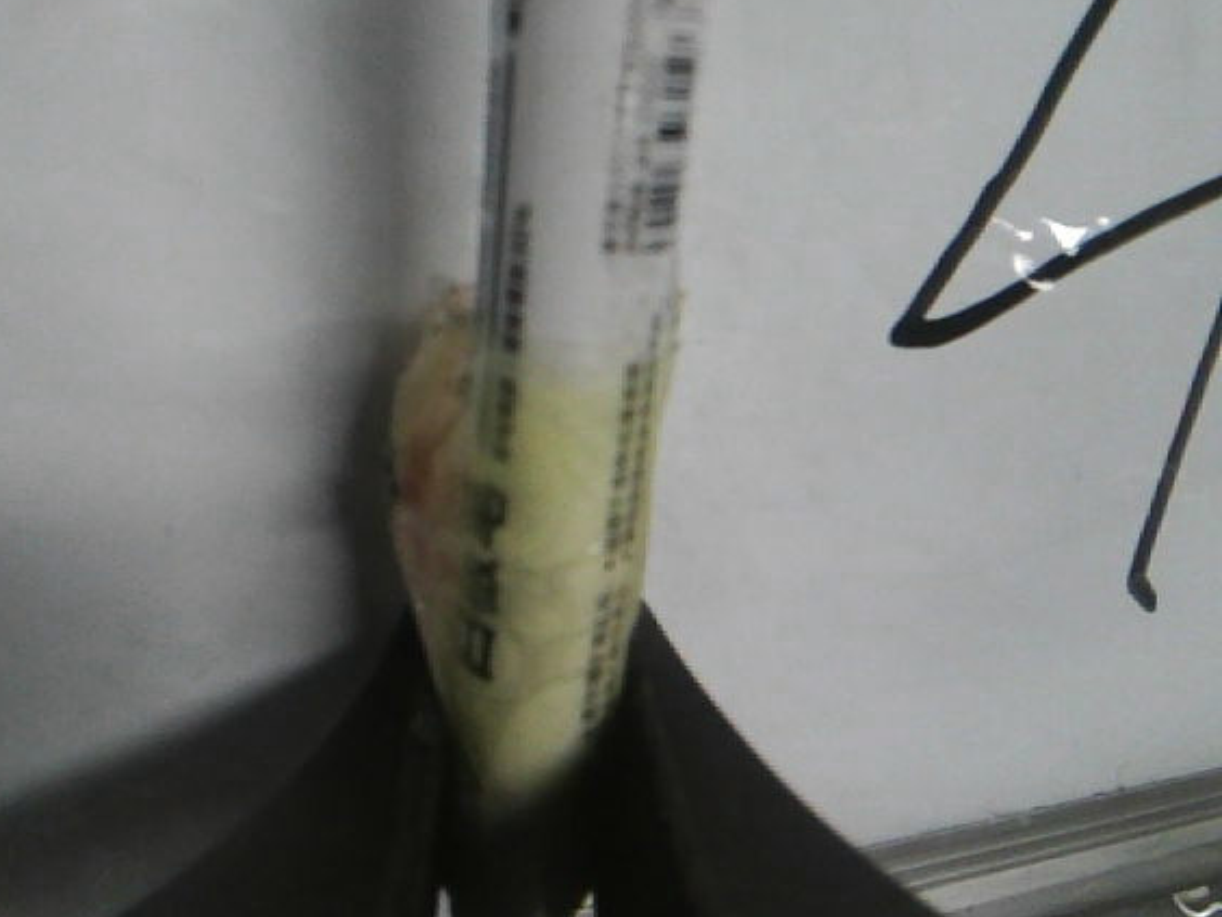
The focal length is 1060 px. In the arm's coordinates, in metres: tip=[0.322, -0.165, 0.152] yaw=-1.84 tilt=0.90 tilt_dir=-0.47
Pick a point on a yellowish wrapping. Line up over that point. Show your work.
Yellowish wrapping: pixel (529, 547)
Where the gripper would land: (525, 677)
Error right in the image: about -0.010 m
Error up in the image: about 0.001 m
Image right, in the arm's axes = (cos(yaw), sin(yaw)) = (cos(-1.84), sin(-1.84)) = (-0.266, -0.964)
Image up, in the arm's axes = (-sin(yaw), cos(yaw)) = (0.964, -0.266)
Move = error right * image right + error up * image up = -0.010 * (-0.266, -0.964) + 0.001 * (0.964, -0.266) = (0.004, 0.009) m
New position = tip + move = (0.322, -0.165) + (0.004, 0.009) = (0.326, -0.156) m
Length of the move = sqrt(0.004^2 + 0.009^2) = 0.010 m
Lined up before moving (within 0.02 m)? 0.010 < 0.02, so yes
